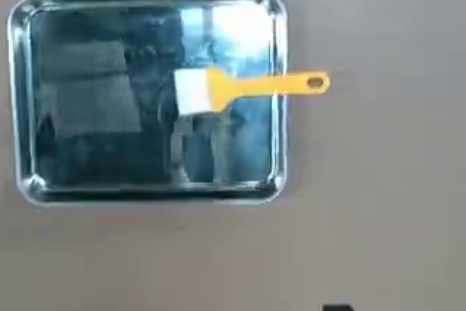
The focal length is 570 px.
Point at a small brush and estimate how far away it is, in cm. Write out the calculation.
Location: (205, 88)
Opposite edges: (176, 92), (329, 84)
Size in pixels = √((329 − 176)² + (92 − 84)²) = 153 px
True size ≈ 14.7 cm
Depth = focal length × true size ÷ size in pixels = 570 × 14.7 ÷ 153 = 54.8 cm
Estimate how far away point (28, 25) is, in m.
0.551
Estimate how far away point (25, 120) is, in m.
0.564
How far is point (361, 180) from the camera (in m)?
0.561
